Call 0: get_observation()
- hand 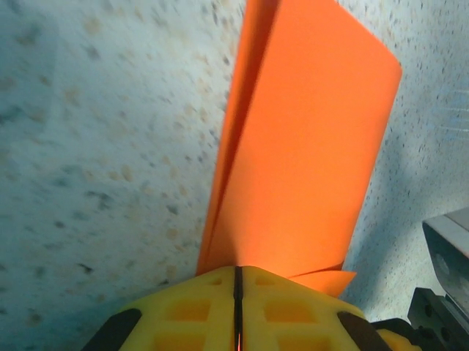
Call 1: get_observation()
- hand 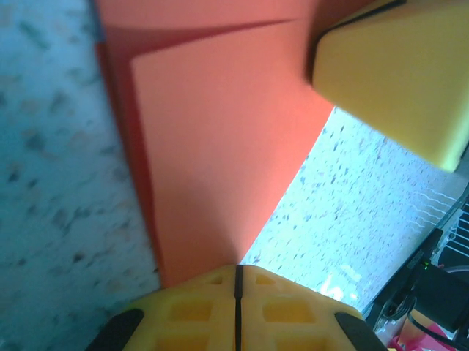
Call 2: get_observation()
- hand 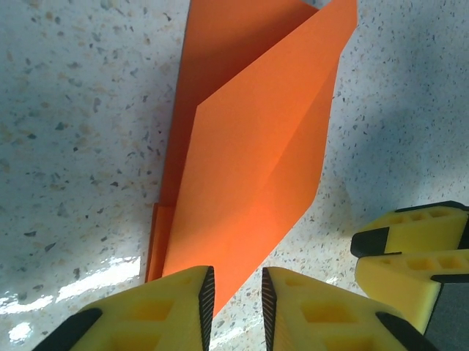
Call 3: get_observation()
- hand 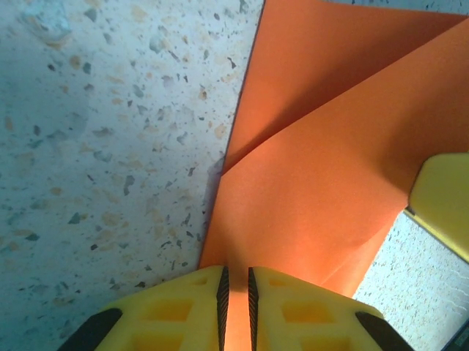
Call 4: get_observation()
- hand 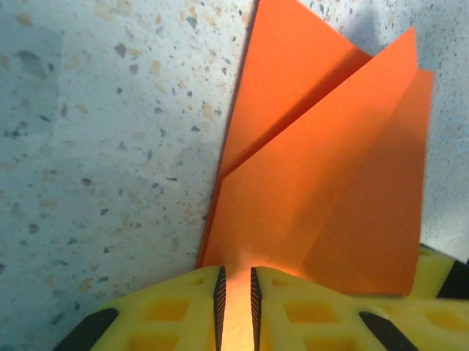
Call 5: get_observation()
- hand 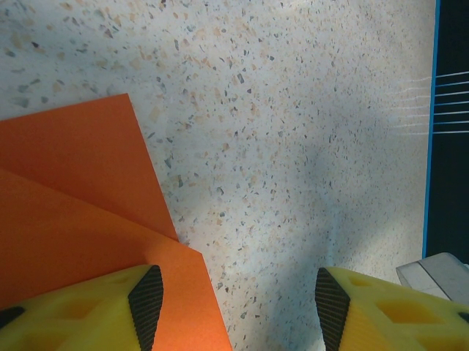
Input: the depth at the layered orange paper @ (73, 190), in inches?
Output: 3.0 in from the camera.
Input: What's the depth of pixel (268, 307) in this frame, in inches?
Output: Roughly 6.1 in.
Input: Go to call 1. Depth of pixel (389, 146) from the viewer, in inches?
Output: 5.8 in, roughly.
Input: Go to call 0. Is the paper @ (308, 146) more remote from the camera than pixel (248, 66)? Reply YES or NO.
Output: YES
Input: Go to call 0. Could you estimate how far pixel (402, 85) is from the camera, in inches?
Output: I'd estimate 5.8 in.
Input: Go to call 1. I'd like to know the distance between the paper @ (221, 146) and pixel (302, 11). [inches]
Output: Approximately 1.5 in.
